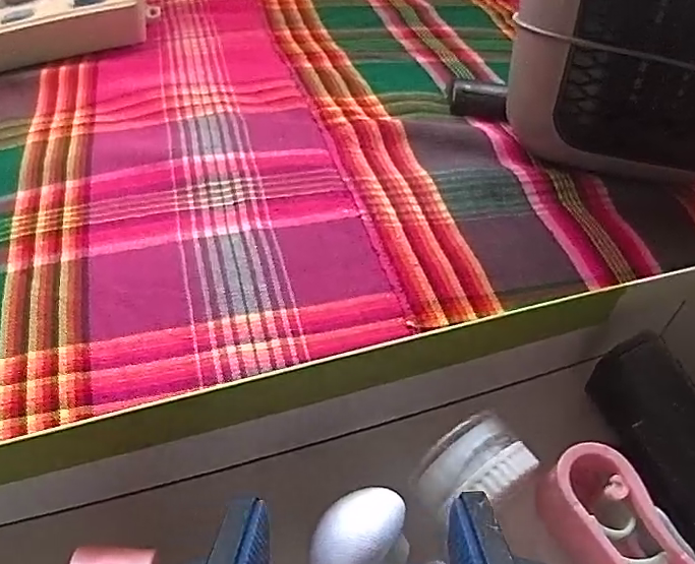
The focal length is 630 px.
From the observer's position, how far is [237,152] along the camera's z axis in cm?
24.3

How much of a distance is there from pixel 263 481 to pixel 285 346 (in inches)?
1.74

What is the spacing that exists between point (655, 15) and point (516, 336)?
0.14 m

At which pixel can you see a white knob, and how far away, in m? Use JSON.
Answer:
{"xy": [357, 553], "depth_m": 0.119}

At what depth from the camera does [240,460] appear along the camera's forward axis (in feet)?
0.49

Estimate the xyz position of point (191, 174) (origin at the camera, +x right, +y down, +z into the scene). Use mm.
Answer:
(-59, -42, 232)

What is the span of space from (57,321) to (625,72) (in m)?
0.22

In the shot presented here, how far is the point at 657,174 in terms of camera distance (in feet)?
0.81

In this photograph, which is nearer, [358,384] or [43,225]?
[358,384]

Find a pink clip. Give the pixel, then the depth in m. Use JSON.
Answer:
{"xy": [606, 536], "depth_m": 0.134}

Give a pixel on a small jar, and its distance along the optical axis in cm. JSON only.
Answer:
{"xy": [474, 464], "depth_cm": 13.0}

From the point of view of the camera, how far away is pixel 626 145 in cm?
23.7

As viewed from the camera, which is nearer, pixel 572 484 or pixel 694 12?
pixel 572 484

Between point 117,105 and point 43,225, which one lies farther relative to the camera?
point 117,105

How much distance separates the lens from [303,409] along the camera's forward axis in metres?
0.14

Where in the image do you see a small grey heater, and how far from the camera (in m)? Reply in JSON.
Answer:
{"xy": [652, 22], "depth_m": 0.201}

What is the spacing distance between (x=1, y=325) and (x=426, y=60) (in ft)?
0.80

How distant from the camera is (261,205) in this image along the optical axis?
22.5 centimetres

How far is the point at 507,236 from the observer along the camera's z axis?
8.84 inches

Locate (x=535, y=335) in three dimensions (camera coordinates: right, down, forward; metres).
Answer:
(0.049, 0.014, 0.159)

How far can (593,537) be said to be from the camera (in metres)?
0.13
